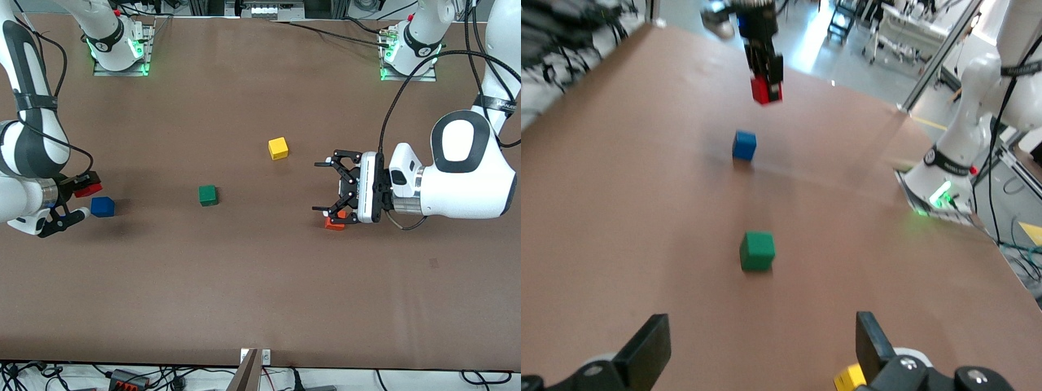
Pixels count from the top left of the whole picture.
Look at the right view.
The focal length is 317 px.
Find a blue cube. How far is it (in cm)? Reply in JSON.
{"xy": [745, 146], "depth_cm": 77.6}
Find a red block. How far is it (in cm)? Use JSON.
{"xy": [765, 87], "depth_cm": 65.0}
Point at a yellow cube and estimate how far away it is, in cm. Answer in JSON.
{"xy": [849, 378], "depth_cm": 43.9}
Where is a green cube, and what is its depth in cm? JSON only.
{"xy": [757, 251], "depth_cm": 54.5}
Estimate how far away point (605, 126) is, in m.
0.71
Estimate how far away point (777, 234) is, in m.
0.65
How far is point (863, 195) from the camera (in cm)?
87.0
